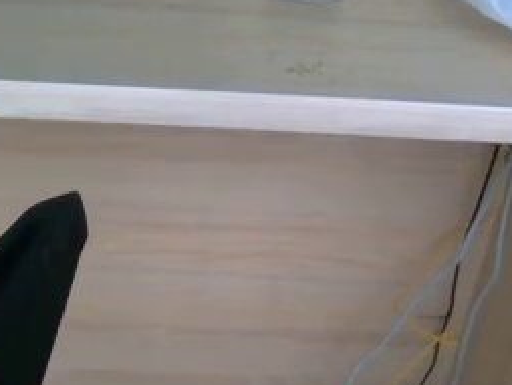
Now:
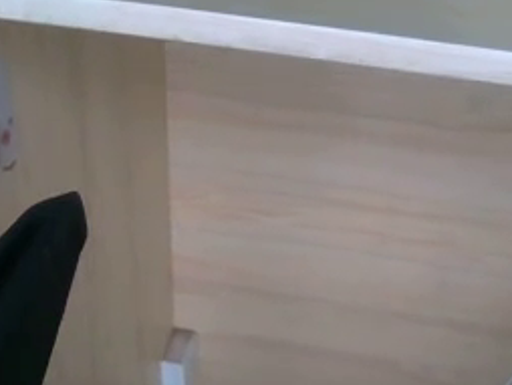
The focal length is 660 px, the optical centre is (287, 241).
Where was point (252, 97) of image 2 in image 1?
[28, 121]
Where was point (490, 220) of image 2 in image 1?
[306, 226]
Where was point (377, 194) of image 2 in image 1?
[184, 210]
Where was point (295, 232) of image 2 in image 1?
[106, 258]
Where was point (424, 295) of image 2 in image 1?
[255, 308]
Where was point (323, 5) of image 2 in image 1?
out of view
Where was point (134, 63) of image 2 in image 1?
out of view
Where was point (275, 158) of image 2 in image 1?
[67, 182]
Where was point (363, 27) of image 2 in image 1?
out of view
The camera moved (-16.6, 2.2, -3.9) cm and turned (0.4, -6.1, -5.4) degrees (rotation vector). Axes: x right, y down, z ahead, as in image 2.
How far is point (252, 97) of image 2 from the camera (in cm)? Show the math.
Match in image 1: (28, 121)
Lens distortion: small
With the camera's turn undone = (28, 121) rotated by (-0.4, 6.1, 5.4) degrees = (118, 110)
Shift in x = 118 - 252 = -134 px
Pixels from centre = 118 - 287 = -169 px
Depth = (focal length · move right - pixels from centre · move ahead) / shift = (660 · (-16.6) - (-169) · (-3.9)) / (-134) = (-10956 - 659.1) / (-134) = -11615.1 / (-134) = 86.7 cm
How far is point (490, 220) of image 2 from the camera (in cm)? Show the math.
Match in image 1: (306, 226)
Lens distortion: small
With the camera's turn undone = (306, 226) rotated by (-0.4, 6.1, 5.4) degrees = (378, 236)
Shift in x = 378 - 490 = -112 px
Pixels from centre = 378 - 287 = 91 px
Depth = (focal length · move right - pixels from centre · move ahead) / shift = (660 · (-16.6) - 91 · (-3.9)) / (-112) = (-10956 - (-354.9)) / (-112) = -10601.1 / (-112) = 94.7 cm
